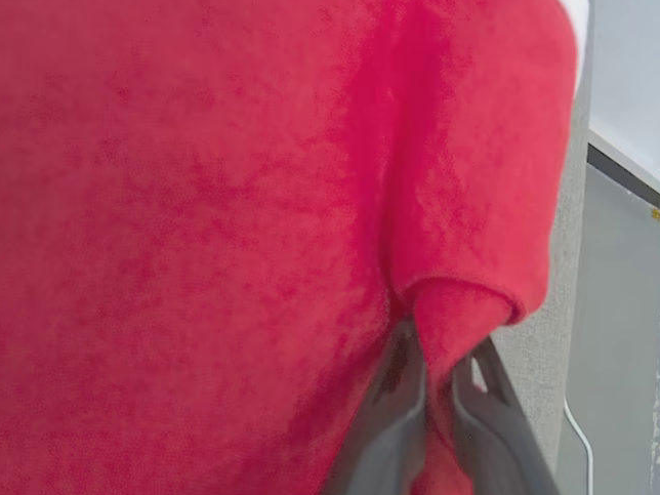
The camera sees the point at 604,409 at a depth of 66.0 cm.
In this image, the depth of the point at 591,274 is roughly 69.3 cm.
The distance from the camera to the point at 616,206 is 74.7 cm.
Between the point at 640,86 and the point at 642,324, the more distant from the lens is the point at 642,324.
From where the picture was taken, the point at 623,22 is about 47.6 cm away.
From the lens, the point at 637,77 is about 53.1 cm away.
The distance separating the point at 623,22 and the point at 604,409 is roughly 51.9 cm.
